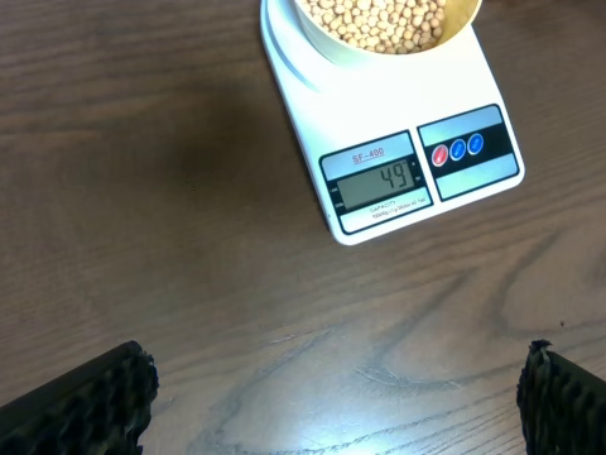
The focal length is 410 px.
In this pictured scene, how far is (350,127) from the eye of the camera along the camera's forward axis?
274 millimetres

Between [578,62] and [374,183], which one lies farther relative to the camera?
[578,62]

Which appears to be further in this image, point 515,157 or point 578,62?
point 578,62

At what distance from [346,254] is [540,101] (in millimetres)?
203

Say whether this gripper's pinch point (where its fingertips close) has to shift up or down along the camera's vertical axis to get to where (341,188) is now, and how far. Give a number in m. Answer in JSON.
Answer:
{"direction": "up", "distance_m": 0.059}

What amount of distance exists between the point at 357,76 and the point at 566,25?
208 millimetres

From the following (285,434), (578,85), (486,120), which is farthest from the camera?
(578,85)

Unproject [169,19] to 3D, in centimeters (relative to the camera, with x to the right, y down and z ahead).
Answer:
(-9.5, -14.9, 30.3)

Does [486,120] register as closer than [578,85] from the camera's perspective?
Yes

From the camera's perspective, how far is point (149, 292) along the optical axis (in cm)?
27.2

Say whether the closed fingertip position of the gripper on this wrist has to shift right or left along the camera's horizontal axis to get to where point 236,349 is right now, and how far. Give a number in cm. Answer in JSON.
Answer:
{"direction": "left", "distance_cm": 5.1}

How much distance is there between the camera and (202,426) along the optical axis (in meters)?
0.261

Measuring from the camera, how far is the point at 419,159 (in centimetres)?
27.7

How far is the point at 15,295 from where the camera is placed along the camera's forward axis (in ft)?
0.879

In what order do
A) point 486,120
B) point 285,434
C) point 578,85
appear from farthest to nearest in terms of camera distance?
point 578,85
point 486,120
point 285,434

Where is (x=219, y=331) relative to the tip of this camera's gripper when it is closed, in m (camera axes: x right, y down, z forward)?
(-0.062, 0.033, 0.176)

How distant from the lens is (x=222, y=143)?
29.1cm

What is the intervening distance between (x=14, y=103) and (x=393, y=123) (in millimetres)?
251

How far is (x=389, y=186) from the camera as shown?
0.274 meters

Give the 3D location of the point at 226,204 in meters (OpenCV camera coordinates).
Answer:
(-0.051, -0.016, 0.284)

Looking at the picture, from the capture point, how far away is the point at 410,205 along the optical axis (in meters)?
0.275

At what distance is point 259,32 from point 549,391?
298mm

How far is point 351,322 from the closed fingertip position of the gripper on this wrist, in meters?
0.186

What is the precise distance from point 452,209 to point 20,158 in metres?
0.293

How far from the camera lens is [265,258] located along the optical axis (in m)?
0.280

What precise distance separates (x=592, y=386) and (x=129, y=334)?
0.844ft

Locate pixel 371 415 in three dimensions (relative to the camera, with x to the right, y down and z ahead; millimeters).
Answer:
(46, 124, 268)
